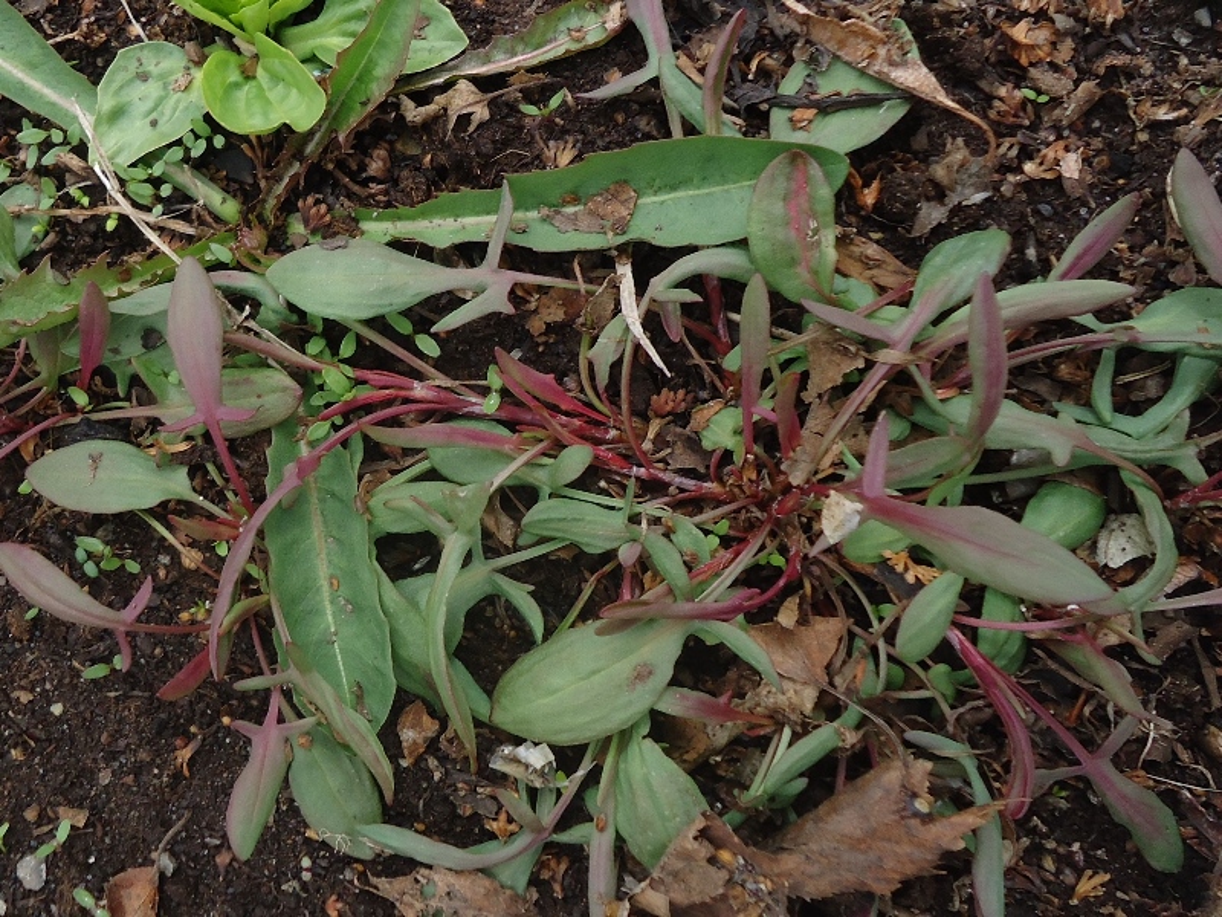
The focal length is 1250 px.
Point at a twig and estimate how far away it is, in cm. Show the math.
Position in the image: (113, 185)
Endpoints: (72, 100), (174, 263)
Apparent span = √((174 - 72)² + (263 - 100)²) = 192 px
Actual span ≈ 3.1 cm
Distance = focal length × actual span / apparent span = 1250 × 3.1 / 192 = 20.2 cm
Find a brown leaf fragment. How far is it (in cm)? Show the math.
Position in the image: (868, 835)
Endpoints: (767, 871), (990, 807)
Apparent span = √((990 - 767)² + (871 - 807)²) = 232 px
Actual span ≈ 3.2 cm
Distance = focal length × actual span / apparent span = 1250 × 3.2 / 232 = 17.2 cm
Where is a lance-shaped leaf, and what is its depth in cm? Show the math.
Position in the image: (981, 543)
Endpoints: (862, 479), (1112, 607)
Apparent span = √((1112 - 862)² + (607 - 479)²) = 281 px
Actual span ≈ 3.5 cm
Distance = focal length × actual span / apparent span = 1250 × 3.5 / 281 = 15.6 cm
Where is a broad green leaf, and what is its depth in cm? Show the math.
Position in the image: (570, 194)
Endpoints: (364, 231), (845, 167)
Apparent span = √((845 - 364)² + (231 - 167)²) = 485 px
Actual span ≈ 7.4 cm
Distance = focal length × actual span / apparent span = 1250 × 7.4 / 485 = 19.1 cm
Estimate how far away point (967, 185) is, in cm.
19.4
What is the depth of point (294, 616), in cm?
18.9
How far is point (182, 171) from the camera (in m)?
0.202
